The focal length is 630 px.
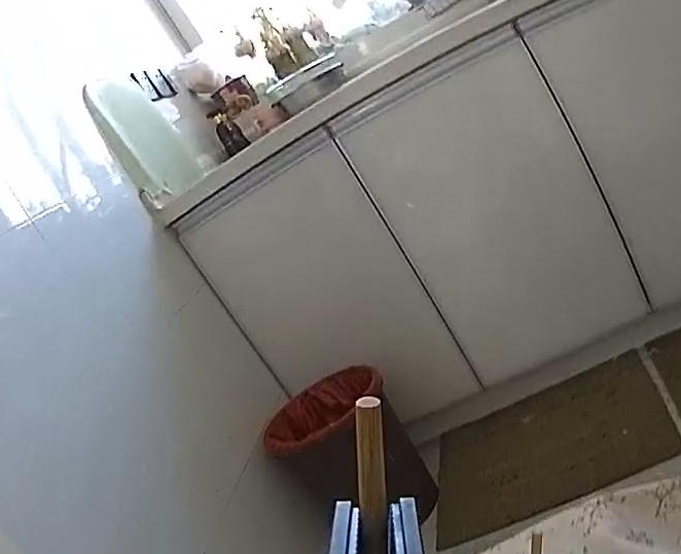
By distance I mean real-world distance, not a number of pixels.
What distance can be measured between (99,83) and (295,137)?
497mm

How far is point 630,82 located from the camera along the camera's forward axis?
3.459 feet

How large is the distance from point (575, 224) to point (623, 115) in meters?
0.237

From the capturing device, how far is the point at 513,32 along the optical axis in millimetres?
1067

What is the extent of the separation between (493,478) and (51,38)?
132.9cm

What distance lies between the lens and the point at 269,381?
1.382 meters

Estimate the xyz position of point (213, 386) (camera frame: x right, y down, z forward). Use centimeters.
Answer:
(-24.7, 20.8, 120.0)

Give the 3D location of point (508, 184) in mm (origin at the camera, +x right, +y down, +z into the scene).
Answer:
(316, -180, 1171)

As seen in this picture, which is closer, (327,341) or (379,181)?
(379,181)

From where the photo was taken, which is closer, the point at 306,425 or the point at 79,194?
the point at 79,194

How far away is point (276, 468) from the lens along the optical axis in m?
1.243

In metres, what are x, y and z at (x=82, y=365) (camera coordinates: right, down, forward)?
(-0.400, 0.126, 0.919)

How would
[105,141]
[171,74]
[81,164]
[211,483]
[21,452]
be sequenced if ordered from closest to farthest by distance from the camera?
[21,452]
[211,483]
[81,164]
[105,141]
[171,74]

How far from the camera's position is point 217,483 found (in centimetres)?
106.5

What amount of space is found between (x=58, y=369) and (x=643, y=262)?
42.69 inches

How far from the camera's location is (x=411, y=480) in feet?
3.931

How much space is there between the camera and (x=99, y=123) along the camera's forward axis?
49.55 inches

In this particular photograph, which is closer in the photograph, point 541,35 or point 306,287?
point 541,35

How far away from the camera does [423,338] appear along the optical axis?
4.335 ft

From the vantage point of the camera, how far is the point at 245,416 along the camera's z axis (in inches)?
48.87

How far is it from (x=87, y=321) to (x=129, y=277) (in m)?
0.168

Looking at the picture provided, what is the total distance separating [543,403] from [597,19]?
807 mm

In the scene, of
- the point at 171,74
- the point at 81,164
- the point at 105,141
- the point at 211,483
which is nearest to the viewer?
the point at 211,483
